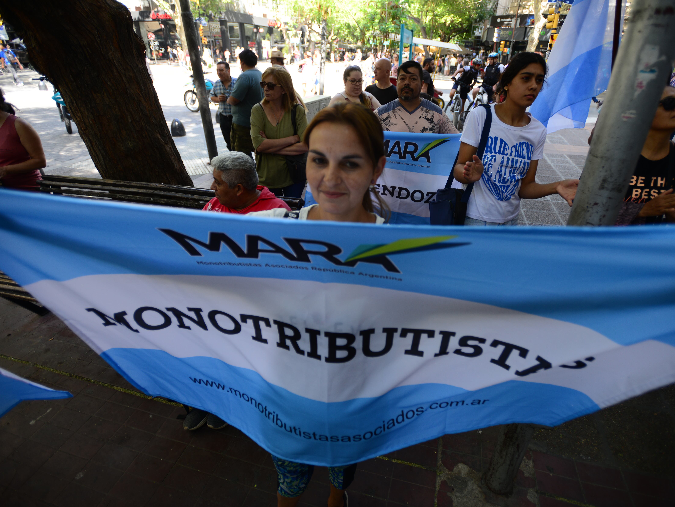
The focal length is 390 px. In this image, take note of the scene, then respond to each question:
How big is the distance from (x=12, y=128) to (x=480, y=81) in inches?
988

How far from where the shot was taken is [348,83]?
5.10m

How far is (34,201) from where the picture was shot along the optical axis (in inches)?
49.9

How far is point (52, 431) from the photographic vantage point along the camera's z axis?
2.73 m

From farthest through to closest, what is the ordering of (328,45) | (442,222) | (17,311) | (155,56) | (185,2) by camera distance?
(328,45)
(155,56)
(185,2)
(17,311)
(442,222)

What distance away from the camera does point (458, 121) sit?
12.6 meters

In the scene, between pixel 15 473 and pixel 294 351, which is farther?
pixel 15 473

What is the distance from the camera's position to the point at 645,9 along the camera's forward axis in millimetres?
1098

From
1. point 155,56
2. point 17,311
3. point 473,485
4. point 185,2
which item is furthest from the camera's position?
point 155,56

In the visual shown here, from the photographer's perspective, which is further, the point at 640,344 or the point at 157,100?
the point at 157,100

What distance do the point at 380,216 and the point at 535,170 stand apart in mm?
1512

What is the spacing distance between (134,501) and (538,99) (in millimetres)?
4074

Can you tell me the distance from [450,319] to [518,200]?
2064mm

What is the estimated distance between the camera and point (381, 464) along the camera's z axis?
8.04 ft

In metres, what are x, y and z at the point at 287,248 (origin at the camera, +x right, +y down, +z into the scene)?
(-0.15, -0.02, 1.18)

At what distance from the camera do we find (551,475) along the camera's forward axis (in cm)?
232

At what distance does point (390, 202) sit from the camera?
13.2 ft

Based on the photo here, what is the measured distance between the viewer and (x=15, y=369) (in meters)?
3.27

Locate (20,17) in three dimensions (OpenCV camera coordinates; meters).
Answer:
(-2.59, -1.93, 3.28)

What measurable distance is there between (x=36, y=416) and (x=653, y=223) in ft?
15.2

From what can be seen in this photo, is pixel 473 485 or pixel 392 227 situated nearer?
pixel 392 227

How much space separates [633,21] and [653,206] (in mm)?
1273

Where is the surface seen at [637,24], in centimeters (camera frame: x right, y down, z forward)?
(90, -68, 112)
